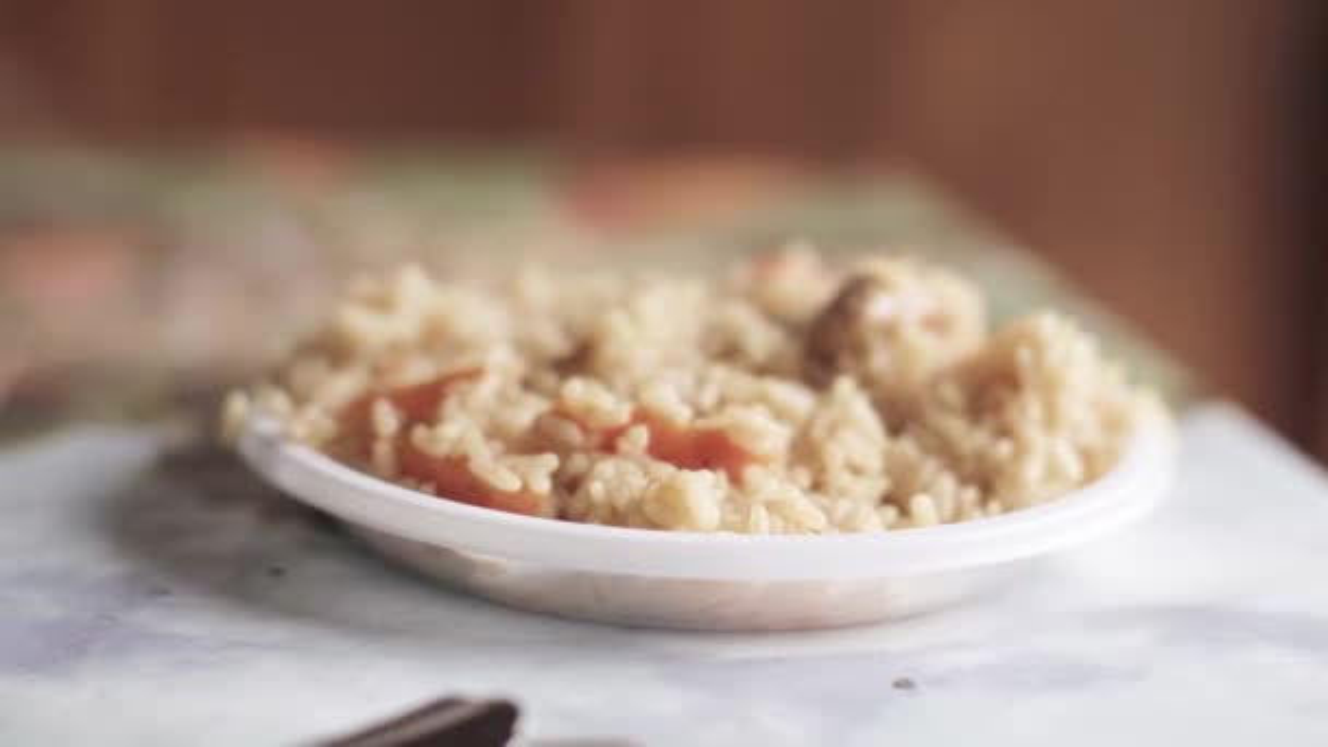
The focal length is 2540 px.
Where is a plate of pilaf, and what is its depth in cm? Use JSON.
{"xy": [708, 437], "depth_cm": 47.2}
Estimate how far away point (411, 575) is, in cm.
49.0
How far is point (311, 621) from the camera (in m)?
0.466
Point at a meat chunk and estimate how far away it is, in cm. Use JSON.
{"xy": [894, 328], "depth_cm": 51.2}
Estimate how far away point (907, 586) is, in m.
0.462
